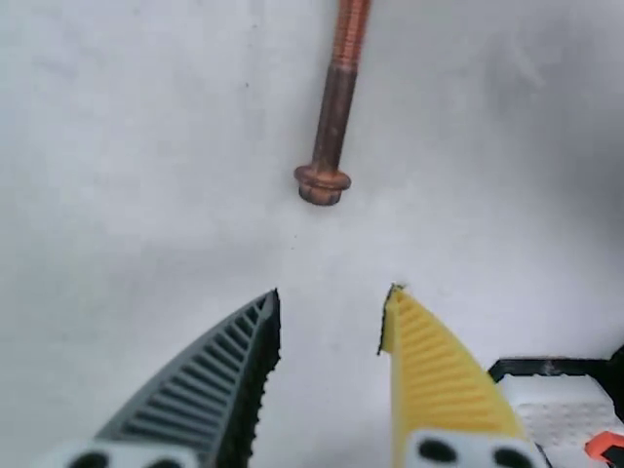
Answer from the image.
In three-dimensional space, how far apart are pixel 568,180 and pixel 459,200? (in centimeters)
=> 4.4cm.
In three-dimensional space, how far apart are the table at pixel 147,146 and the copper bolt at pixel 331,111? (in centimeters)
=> 6.7cm.
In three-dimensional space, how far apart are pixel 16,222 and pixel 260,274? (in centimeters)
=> 9.5cm.
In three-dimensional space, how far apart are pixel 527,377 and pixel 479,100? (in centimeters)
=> 14.3cm.
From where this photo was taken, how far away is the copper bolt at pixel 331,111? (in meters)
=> 0.147m.
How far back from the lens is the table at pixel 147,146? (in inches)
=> 6.2in.
